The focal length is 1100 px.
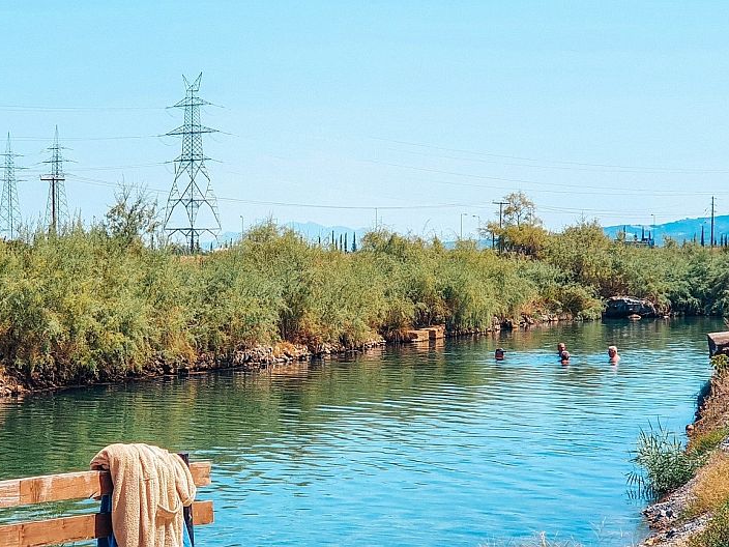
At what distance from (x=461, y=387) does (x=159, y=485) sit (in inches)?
1144

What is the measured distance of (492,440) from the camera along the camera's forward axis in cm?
2668

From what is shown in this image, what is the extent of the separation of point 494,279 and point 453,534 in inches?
2130

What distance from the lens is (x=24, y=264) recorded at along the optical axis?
38.4 m

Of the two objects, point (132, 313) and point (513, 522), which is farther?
point (132, 313)

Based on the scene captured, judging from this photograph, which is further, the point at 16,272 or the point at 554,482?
the point at 16,272

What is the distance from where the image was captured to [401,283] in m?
61.6

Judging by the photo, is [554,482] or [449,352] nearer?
[554,482]

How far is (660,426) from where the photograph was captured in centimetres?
2774

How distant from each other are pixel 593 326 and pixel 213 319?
1321 inches

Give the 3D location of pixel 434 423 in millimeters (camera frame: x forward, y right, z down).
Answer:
(29798, 1885, 4038)

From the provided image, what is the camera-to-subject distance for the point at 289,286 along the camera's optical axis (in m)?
51.0

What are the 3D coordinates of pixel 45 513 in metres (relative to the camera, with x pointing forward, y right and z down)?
(18.84, -5.49, 4.12)

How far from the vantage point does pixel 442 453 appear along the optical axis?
2511 cm

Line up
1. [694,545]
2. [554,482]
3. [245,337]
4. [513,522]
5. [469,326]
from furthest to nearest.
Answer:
[469,326]
[245,337]
[554,482]
[513,522]
[694,545]

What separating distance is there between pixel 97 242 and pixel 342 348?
15.0 m

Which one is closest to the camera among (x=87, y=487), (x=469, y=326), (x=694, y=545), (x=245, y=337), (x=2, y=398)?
(x=87, y=487)

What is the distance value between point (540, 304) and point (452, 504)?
59453mm

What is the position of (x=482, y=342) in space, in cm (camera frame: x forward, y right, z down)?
(5824, 619, 363)

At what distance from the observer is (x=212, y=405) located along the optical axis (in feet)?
110

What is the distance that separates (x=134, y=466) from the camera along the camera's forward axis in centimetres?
911

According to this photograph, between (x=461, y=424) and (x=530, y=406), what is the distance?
4.18 metres

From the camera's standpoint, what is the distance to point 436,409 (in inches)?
1274
